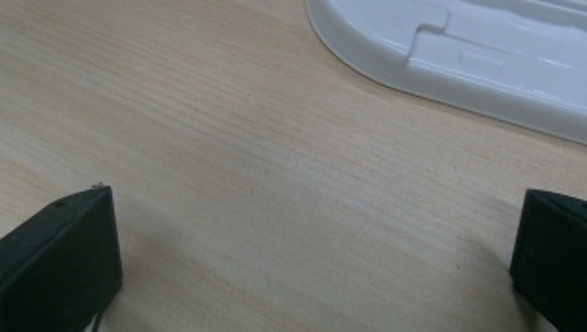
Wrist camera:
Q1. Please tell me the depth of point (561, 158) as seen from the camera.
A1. roughly 113 mm

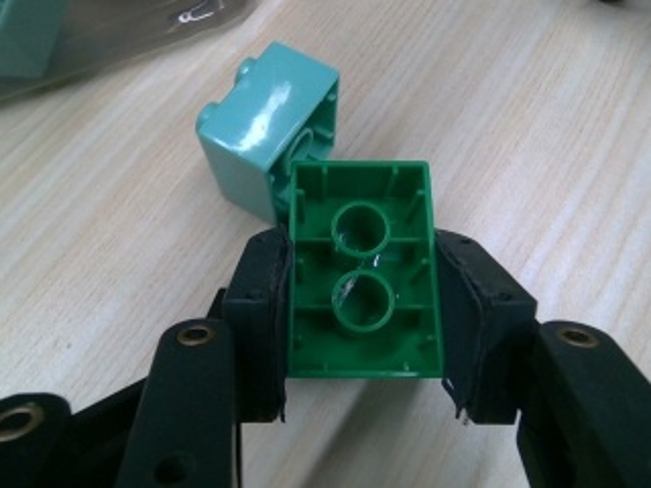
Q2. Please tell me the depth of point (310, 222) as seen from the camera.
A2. roughly 98 mm

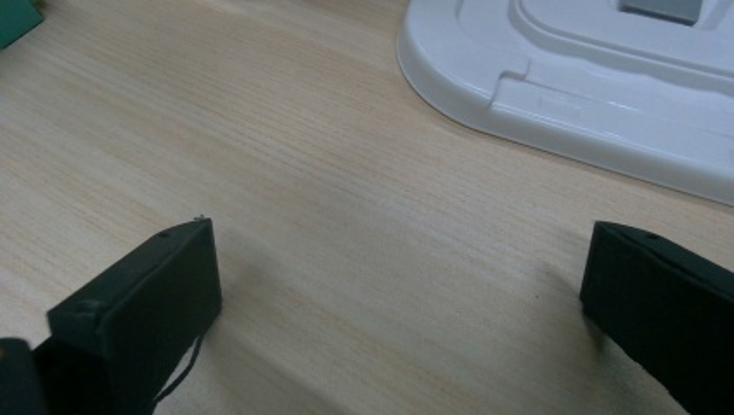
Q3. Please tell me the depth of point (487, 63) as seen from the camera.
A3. roughly 117 mm

